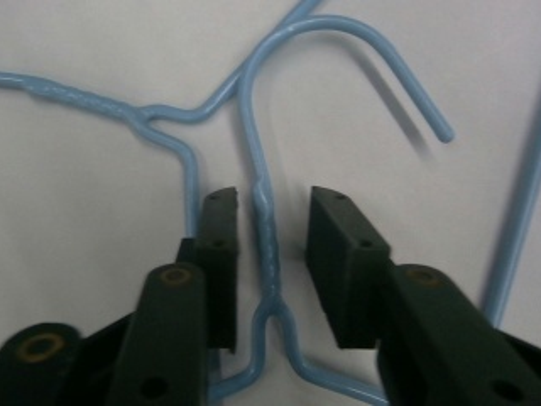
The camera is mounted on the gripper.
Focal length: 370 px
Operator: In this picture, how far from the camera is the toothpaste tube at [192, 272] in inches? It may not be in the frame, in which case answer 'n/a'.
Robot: n/a
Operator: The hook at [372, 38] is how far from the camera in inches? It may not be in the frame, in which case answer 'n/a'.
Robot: approximately 4.6 in
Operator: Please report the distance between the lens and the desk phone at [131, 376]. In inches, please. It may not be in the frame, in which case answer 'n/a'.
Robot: n/a
